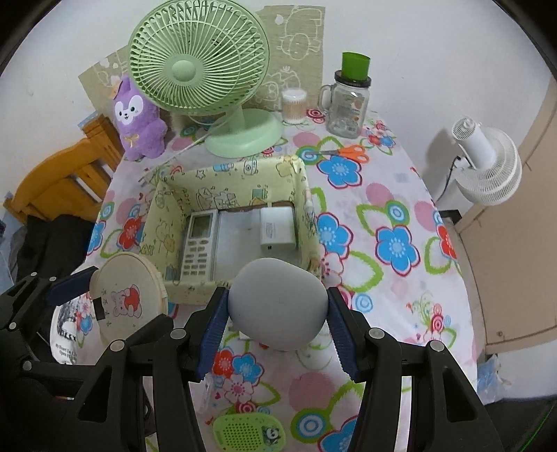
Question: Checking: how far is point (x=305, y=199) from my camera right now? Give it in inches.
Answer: The depth is 8.7 inches.

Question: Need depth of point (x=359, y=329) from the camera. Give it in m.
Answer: The camera is 0.076 metres from point (x=359, y=329).

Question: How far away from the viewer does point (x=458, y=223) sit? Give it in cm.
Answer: Around 100.0 centimetres.

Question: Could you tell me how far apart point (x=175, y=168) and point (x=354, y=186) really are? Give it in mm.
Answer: The distance is about 356 millimetres.

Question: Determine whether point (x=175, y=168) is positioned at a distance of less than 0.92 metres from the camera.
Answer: Yes

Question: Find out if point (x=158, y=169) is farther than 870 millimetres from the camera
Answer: No

